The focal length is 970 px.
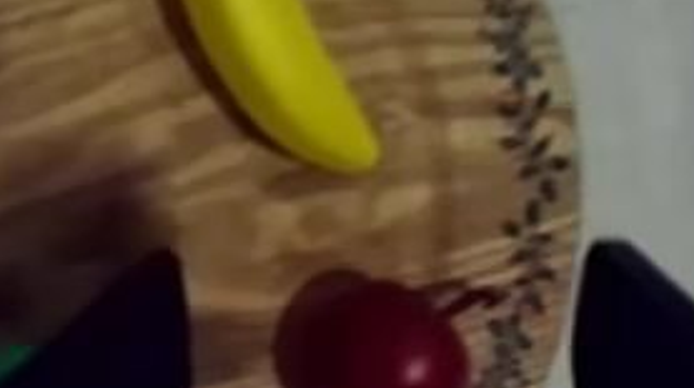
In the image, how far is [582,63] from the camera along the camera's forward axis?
0.374 m

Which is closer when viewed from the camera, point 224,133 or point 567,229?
point 224,133

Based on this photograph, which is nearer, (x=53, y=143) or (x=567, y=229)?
(x=53, y=143)

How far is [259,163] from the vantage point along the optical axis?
0.322 meters

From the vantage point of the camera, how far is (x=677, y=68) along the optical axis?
0.393 metres

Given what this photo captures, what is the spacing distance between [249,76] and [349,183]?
0.199ft

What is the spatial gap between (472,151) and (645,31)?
101 mm

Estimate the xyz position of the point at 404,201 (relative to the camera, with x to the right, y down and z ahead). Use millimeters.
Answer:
(20, 3, 342)

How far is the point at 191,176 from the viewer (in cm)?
31.3

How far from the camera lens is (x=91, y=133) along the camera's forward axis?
0.983 ft

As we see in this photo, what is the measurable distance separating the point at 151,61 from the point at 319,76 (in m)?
0.056

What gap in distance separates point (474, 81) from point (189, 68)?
10.4cm

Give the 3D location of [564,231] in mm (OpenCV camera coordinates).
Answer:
(83, 15, 366)

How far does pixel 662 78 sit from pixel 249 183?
0.602 ft

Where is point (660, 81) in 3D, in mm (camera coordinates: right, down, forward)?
(131, -46, 389)

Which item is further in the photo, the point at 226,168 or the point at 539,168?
the point at 539,168

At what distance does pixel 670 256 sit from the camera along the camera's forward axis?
15.31 inches

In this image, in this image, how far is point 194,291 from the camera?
0.312m

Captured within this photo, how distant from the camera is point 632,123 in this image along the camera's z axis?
0.382 meters

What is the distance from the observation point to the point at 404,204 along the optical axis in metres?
0.342

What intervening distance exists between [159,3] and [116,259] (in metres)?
0.083
